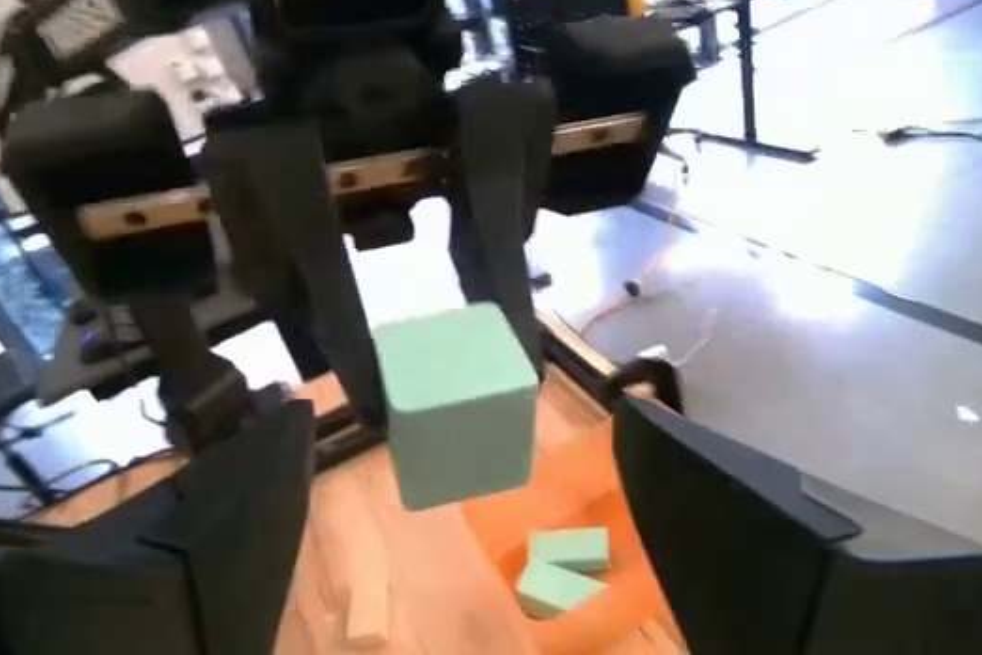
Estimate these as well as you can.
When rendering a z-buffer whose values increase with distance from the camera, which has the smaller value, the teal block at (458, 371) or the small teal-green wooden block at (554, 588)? the teal block
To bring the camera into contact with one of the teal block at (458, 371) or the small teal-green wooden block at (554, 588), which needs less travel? the teal block
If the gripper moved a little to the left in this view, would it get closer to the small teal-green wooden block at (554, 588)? no
